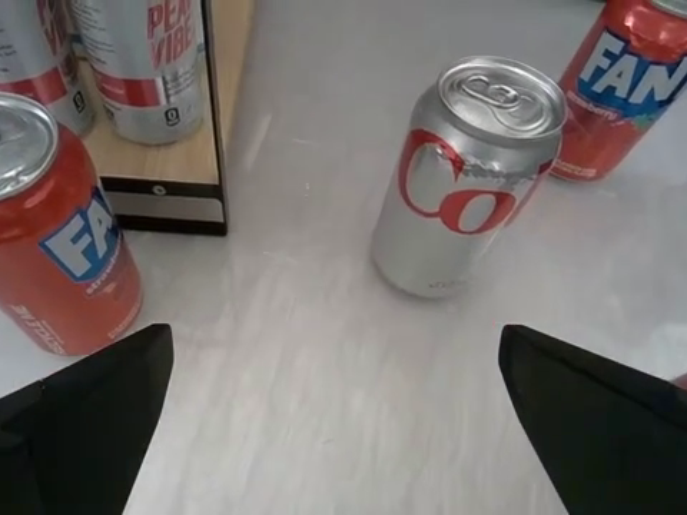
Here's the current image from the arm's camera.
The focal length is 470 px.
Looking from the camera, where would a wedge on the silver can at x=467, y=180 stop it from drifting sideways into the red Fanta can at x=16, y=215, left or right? left
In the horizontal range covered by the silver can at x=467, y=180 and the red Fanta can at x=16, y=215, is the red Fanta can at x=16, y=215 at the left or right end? left
